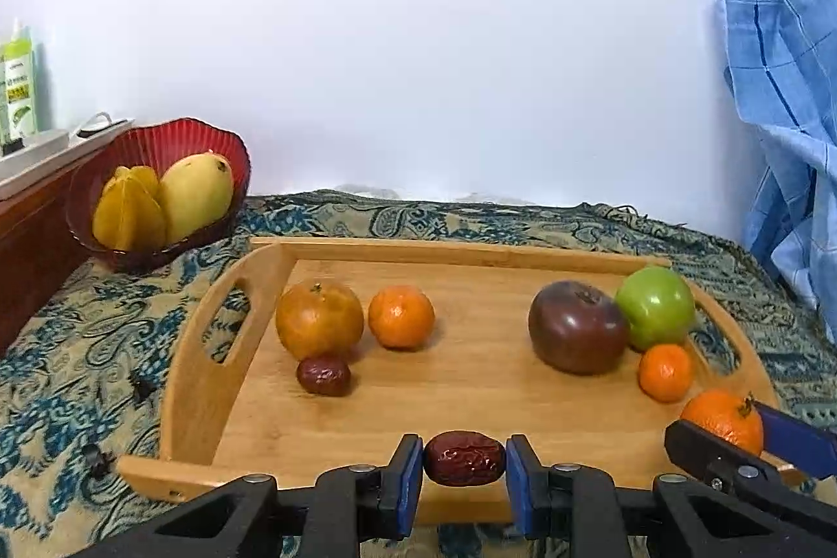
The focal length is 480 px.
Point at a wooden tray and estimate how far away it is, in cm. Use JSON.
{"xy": [470, 401], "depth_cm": 27.5}
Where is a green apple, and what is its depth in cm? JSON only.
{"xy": [656, 305], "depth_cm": 30.0}
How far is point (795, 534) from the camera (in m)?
0.062
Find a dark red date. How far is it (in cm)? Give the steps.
Location: (465, 457)
Edge pixels: (464, 430), (464, 487)
Apparent span = 487 - 430 = 57 px
True span ≈ 1.7 cm
Depth = focal length * true span / apparent span = 480 * 1.7 / 57 = 14.3 cm
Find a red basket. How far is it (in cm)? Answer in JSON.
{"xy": [166, 145], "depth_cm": 48.3}
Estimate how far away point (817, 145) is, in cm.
46.4
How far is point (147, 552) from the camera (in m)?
0.058
